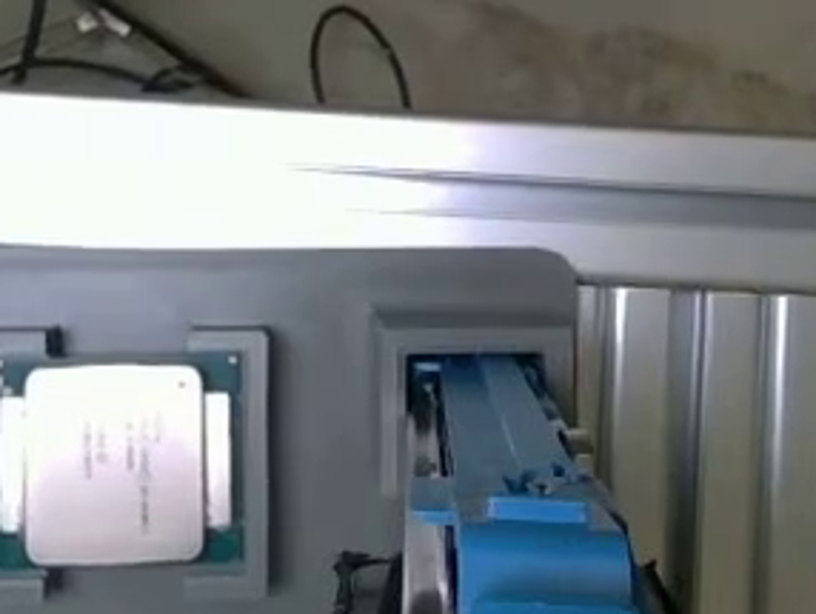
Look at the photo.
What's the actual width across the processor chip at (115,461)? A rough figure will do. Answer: 38 millimeters.
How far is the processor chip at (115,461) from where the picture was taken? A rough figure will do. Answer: 236 millimeters.
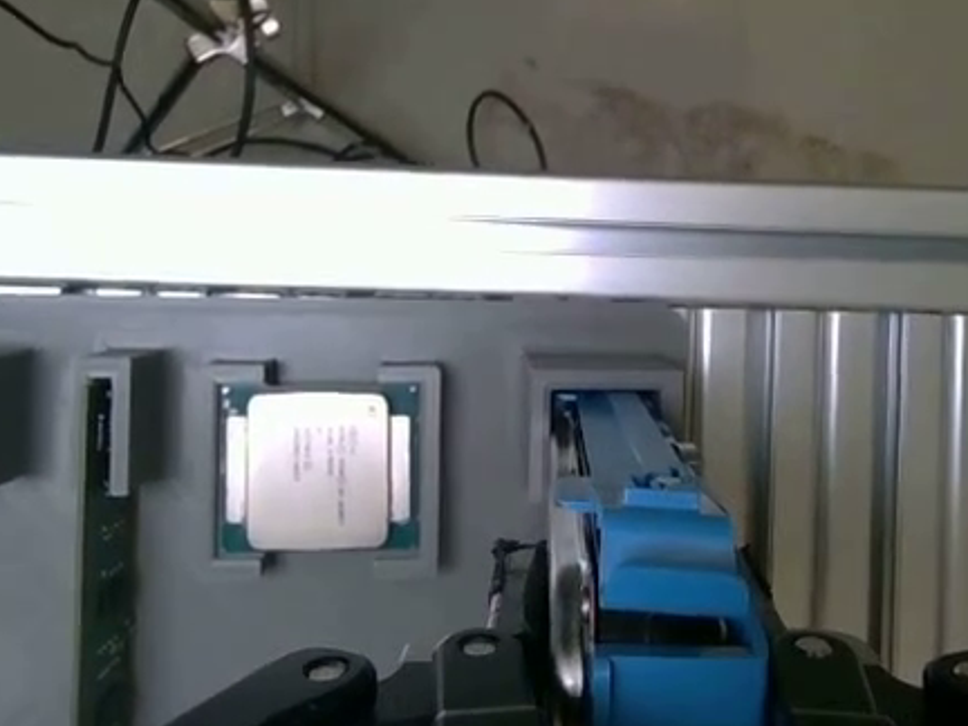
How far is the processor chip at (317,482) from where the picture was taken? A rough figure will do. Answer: 233 millimeters.
